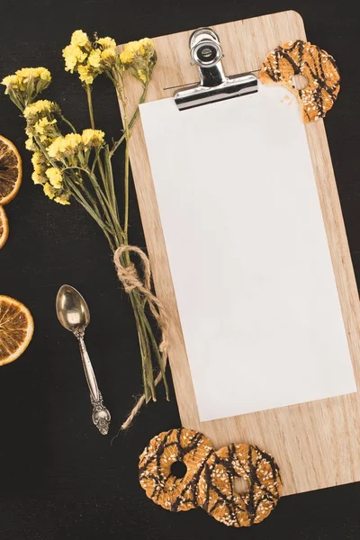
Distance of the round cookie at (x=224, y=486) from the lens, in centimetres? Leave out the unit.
50.2
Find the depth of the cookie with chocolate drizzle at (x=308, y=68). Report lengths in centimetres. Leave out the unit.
50.5
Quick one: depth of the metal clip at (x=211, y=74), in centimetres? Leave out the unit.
49.2
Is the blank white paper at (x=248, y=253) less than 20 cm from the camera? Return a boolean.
false
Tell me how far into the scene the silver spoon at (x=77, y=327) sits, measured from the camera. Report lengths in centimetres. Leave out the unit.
50.8
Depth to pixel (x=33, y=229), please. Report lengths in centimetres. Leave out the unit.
51.6
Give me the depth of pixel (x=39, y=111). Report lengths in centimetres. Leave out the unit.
48.0
